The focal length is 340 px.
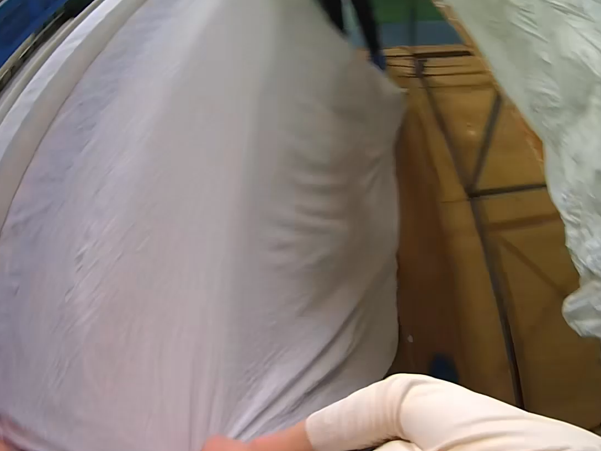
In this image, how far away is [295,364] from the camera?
77.2cm

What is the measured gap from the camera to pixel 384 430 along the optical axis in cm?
31.0

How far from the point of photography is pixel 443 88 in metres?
2.170

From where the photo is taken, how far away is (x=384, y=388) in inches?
13.15

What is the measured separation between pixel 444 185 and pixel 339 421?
1483mm

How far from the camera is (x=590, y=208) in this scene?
1.730 feet

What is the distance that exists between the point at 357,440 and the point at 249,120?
0.854 m

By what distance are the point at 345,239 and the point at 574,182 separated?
34.93 inches

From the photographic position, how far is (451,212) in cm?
147.4

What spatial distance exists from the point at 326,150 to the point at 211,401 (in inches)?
41.92

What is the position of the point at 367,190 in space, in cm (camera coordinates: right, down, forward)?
(30.3, -16.2, 152.9)

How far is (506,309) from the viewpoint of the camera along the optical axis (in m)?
1.299

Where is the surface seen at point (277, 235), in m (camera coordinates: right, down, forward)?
(-0.065, 0.028, 0.944)

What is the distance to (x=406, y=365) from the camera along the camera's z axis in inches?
49.07

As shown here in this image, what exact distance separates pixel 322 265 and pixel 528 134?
0.774 m

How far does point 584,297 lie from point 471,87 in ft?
7.728

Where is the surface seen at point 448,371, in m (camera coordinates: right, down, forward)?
(0.573, 0.584, 1.164)

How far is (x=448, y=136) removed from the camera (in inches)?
69.95
